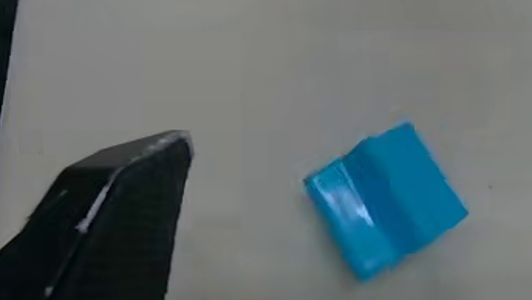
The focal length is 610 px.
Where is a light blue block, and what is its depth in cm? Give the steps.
Position in the image: (387, 201)
Edge pixels: (330, 234), (436, 166)
Size in pixels = sqrt((436 - 330)^2 + (234 - 166)^2) = 126 px
True size ≈ 3.2 cm
Depth = focal length * true size / size in pixels = 610 * 3.2 / 126 = 15.5 cm
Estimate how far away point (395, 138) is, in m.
0.158
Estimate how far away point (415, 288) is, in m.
0.155
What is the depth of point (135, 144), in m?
0.094
